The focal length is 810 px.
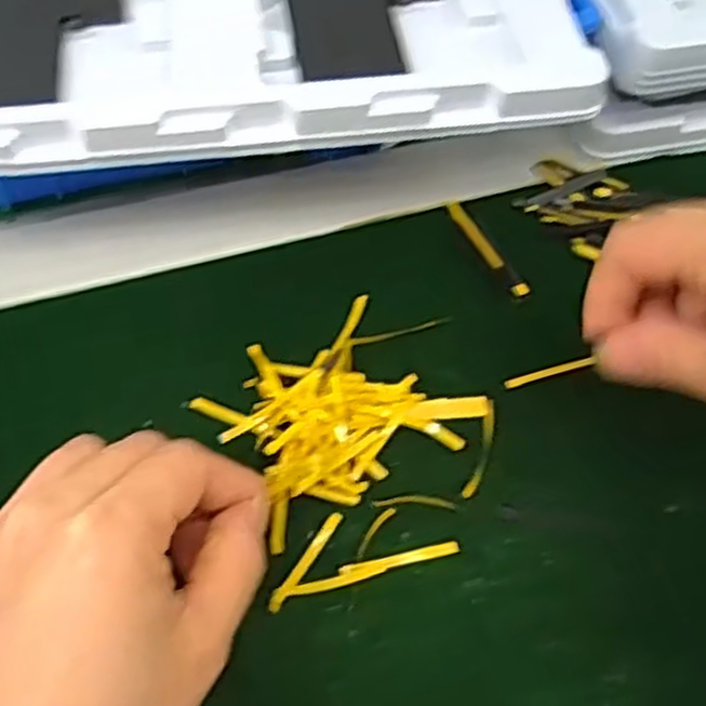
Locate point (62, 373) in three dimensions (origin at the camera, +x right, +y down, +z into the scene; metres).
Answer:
(-0.114, 0.008, 0.312)

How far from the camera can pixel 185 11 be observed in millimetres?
305

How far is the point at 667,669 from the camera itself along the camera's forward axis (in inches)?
10.89

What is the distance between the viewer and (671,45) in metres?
0.332

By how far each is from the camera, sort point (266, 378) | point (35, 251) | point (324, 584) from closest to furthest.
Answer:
point (324, 584) < point (266, 378) < point (35, 251)

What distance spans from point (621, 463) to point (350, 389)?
10.1 cm

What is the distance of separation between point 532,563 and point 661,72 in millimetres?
204

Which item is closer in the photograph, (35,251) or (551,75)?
(551,75)

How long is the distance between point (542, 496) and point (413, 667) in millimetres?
75

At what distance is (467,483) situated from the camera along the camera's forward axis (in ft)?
0.984

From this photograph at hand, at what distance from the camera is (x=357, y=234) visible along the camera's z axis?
356 millimetres

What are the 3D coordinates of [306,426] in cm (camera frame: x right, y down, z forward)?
(-1.7, 2.6, 29.7)

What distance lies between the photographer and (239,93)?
282 mm

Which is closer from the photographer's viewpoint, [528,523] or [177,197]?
[528,523]

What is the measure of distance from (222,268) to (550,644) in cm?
19.0

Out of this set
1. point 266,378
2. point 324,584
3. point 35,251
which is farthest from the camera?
point 35,251

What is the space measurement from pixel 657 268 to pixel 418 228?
0.119 m

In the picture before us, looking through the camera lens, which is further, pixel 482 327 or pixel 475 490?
pixel 482 327

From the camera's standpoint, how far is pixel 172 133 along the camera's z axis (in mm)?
278

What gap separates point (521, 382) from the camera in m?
0.319

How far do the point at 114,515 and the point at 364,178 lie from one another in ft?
0.694

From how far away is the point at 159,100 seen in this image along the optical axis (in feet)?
0.916

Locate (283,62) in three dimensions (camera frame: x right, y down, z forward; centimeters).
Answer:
(-2.6, -11.1, 30.1)
